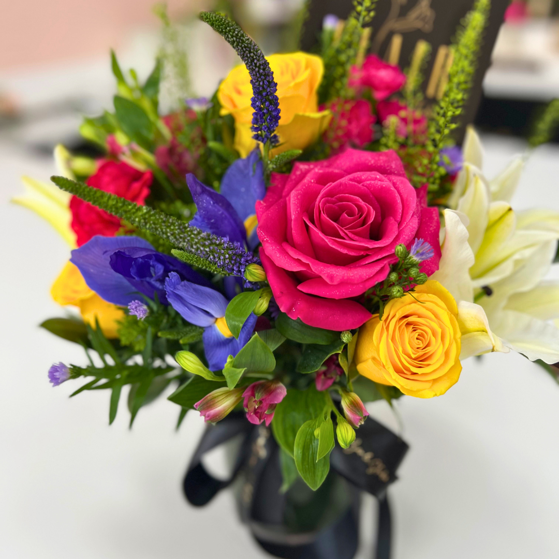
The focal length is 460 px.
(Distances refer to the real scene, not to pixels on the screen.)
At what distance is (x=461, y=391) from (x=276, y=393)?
468 mm

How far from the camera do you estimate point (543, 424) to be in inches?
24.6

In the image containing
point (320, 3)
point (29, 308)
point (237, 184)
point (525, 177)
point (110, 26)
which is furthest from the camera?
point (110, 26)

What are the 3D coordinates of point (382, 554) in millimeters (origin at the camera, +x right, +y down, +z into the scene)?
(114, 305, 511)

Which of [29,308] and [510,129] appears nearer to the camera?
[29,308]

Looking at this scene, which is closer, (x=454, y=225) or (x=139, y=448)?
(x=454, y=225)

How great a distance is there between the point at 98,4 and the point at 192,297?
279cm

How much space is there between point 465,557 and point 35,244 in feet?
2.89

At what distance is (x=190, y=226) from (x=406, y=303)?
140 mm

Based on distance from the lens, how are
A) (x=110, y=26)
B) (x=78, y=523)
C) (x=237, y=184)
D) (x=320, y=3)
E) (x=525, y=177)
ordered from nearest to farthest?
1. (x=237, y=184)
2. (x=320, y=3)
3. (x=78, y=523)
4. (x=525, y=177)
5. (x=110, y=26)

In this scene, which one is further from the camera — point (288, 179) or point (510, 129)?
point (510, 129)

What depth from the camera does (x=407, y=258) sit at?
0.26 meters

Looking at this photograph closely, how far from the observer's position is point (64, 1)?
2268 millimetres

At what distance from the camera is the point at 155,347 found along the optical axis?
366 mm

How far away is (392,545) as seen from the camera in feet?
1.72

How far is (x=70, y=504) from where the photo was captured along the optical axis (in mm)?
550

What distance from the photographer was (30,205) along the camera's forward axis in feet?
1.45

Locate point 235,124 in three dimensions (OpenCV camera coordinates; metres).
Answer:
(-0.04, -0.14, 0.40)

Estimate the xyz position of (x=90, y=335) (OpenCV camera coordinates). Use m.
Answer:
(-0.15, 0.04, 0.36)

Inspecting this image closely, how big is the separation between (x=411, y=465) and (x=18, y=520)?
0.48 m

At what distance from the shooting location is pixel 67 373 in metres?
0.32

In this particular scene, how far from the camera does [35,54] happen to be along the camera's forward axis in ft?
7.35

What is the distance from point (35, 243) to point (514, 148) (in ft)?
3.91
